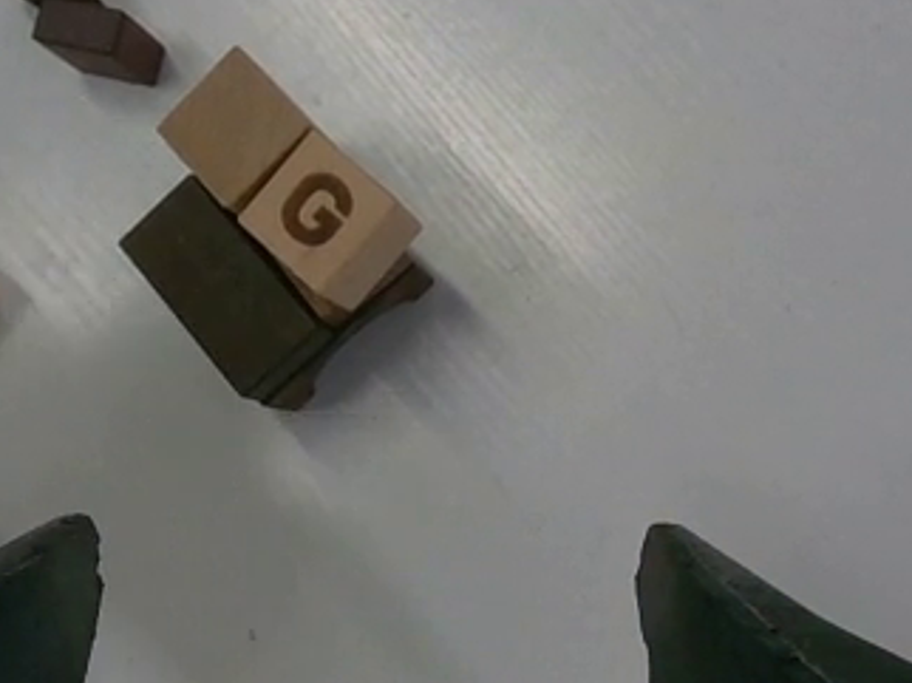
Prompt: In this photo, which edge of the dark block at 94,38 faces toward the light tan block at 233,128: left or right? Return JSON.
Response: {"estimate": "right"}

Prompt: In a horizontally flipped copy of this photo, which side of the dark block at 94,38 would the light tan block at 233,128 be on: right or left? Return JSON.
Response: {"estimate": "left"}

